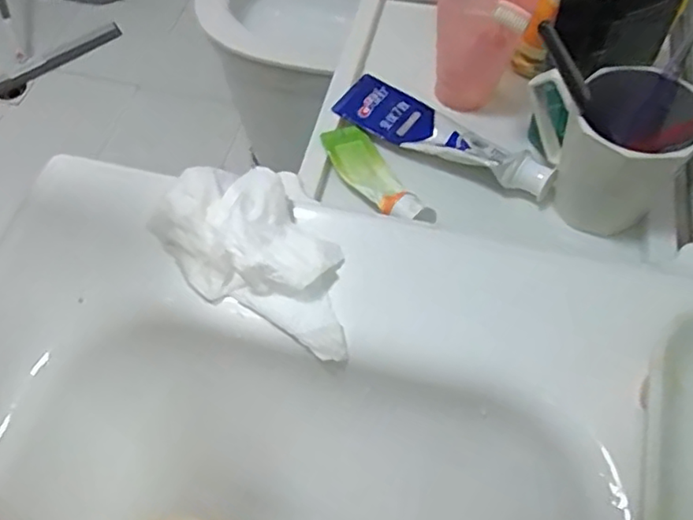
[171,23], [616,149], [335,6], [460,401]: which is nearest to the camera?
[460,401]

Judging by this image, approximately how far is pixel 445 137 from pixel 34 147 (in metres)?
1.38

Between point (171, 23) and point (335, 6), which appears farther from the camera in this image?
point (171, 23)

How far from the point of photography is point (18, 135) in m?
1.56

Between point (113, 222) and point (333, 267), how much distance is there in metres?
0.14

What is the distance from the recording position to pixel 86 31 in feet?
5.64

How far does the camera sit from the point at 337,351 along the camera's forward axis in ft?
1.13

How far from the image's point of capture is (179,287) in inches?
14.42

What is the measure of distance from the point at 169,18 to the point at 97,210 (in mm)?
1519

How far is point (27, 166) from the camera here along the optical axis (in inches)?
61.90

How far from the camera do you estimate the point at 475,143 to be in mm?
530

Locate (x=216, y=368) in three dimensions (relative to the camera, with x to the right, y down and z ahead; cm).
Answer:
(-7.9, 6.5, 37.6)

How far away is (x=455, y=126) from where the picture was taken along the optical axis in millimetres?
545

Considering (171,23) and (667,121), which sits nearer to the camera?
(667,121)

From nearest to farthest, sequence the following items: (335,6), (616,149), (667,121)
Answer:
(616,149) → (667,121) → (335,6)

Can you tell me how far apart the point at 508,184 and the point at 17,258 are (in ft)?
1.19

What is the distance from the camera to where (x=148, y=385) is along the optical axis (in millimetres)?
386

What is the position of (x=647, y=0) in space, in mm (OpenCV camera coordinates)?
(189, -163, 400)

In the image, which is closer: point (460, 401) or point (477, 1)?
point (460, 401)

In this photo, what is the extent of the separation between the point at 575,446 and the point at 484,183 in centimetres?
25.6

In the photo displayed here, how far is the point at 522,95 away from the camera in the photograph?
0.63 metres

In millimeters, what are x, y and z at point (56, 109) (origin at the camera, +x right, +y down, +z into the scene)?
(-763, -395, 1606)

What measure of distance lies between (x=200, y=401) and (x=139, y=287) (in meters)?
0.08
